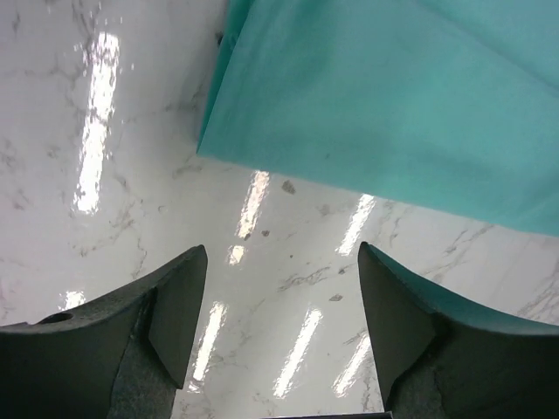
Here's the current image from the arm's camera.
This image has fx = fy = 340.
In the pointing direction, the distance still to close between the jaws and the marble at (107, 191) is 4.2 centimeters.
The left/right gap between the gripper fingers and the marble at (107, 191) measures 9.2 centimeters to the left.
